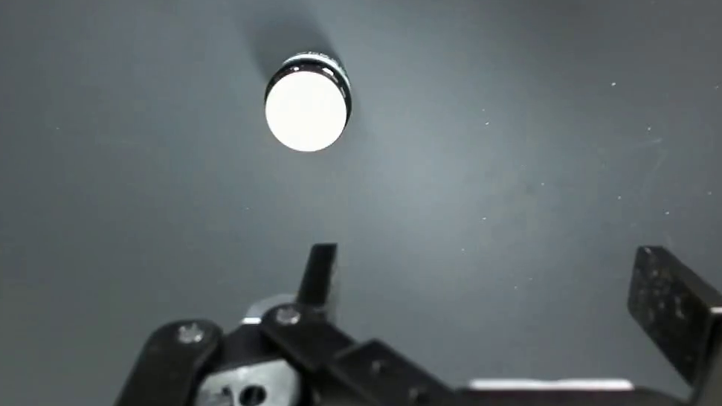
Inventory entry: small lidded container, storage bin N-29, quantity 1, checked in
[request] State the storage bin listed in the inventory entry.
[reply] The listed storage bin is N-29.
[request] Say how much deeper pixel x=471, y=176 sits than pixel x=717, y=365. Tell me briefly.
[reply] By about 43.0 centimeters.
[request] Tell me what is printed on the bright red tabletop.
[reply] The surface is grey, not red, with no visible print.
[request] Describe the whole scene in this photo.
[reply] A small round container with a bright white top stands on a plain grey surface scattered with a few pale specks. The black fingers and metal parts of a gripper reach in along the bottom and right edges, and they aren't holding anything.
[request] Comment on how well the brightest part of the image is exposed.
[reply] The brightest area is overexposed to a flat white with no visible detail.
